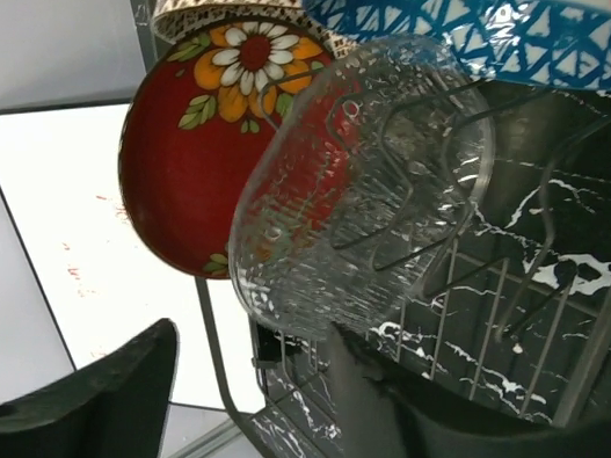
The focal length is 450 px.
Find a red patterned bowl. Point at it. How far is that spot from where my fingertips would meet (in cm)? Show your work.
Where the fingertips would meet: pixel (252, 325), depth ≈ 14.9 cm
Red patterned bowl: pixel (198, 133), depth ≈ 26.0 cm
Ahead = object depth - fingertip depth = 26.0 - 14.9 = 11.1 cm
Right of the fingertips ≈ -3.2 cm
Down from the fingertips ≈ -9.6 cm
Distance = sqrt(ahead^2 + right^2 + down^2) = sqrt(11.1^2 + (-3.2)^2 + (-9.6)^2) = 15.0 cm
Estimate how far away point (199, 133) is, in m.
0.261
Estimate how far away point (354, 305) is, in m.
0.242
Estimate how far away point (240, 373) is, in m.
0.569
